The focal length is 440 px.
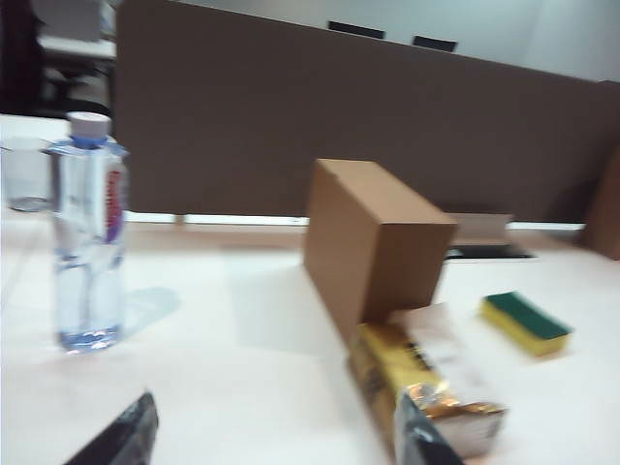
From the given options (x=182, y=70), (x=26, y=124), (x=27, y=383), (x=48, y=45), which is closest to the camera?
(x=27, y=383)

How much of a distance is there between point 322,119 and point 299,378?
45.5cm

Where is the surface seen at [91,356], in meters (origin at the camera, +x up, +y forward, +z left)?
(-0.123, 0.446, 0.229)

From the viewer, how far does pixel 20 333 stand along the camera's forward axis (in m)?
0.456

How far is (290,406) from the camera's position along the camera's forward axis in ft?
1.405

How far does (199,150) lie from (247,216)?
0.148 meters

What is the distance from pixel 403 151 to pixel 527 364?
1.437 feet

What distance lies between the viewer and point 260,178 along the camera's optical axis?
2.522 ft

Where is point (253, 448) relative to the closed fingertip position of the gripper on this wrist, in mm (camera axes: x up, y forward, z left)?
(-146, 284, 46)

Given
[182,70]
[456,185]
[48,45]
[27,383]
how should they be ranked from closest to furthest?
[27,383], [182,70], [456,185], [48,45]

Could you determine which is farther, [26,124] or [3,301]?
[26,124]

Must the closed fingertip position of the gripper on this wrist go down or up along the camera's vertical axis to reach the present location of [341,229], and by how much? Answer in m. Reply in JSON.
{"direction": "up", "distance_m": 0.044}

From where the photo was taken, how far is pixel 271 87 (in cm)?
70.4

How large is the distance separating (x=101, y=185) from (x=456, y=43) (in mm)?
4186

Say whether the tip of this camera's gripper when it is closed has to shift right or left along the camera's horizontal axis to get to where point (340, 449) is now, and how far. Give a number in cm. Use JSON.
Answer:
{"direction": "right", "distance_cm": 2.9}

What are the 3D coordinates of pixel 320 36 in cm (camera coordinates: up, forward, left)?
(31.1, 69.5, -0.3)

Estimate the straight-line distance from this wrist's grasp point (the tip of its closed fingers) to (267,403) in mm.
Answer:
358

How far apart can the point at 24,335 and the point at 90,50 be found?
3477mm

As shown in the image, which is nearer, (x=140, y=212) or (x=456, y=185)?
(x=140, y=212)

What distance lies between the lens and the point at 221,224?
2.623 feet

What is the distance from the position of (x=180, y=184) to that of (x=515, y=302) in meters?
0.554

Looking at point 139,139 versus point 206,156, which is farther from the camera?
point 206,156

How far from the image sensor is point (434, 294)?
0.499 metres

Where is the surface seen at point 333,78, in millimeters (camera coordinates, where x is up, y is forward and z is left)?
(257, 731, -25)

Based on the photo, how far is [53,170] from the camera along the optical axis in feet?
1.242

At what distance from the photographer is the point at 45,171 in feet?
2.297

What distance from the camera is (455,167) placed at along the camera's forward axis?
0.894 metres
